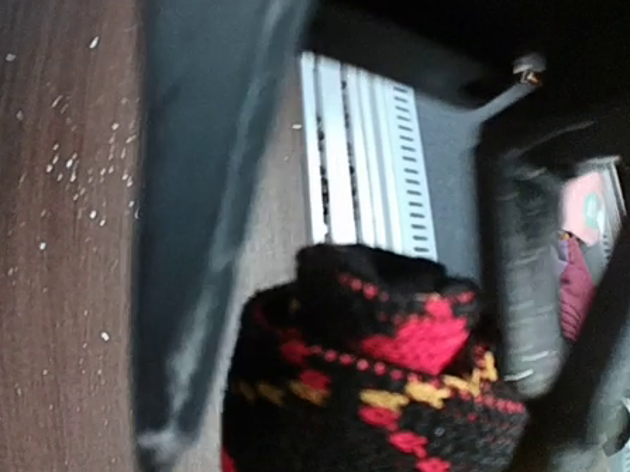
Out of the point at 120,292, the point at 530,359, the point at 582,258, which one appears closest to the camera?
the point at 530,359

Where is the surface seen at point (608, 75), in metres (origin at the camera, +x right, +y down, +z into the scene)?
(0.047, -0.025, 0.062)

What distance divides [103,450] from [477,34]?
0.308 meters

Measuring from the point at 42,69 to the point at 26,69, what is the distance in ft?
0.044

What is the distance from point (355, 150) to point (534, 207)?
342 millimetres

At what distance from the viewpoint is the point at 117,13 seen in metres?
0.342

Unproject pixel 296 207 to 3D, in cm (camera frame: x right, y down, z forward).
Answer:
(-1.5, -2.2, 37.9)

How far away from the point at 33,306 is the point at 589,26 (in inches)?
12.49

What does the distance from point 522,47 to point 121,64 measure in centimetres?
33.4

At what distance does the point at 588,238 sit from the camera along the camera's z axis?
525 mm

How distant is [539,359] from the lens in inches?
2.73

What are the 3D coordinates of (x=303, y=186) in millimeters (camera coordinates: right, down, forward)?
(-9, -40, 387)

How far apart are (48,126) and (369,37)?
0.296 meters

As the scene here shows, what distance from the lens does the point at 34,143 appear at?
291 millimetres

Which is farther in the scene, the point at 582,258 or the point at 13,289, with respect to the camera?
the point at 582,258

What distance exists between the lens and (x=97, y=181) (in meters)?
0.309

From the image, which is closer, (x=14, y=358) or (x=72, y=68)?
(x=14, y=358)

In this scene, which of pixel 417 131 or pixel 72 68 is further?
pixel 417 131

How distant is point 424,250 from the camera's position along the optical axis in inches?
16.76

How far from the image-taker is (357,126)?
0.428m

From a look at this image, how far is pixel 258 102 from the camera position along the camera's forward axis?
0.116 ft

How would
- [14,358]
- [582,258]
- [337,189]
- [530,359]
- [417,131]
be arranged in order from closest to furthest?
[530,359] < [14,358] < [337,189] < [417,131] < [582,258]

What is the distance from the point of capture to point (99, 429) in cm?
27.1
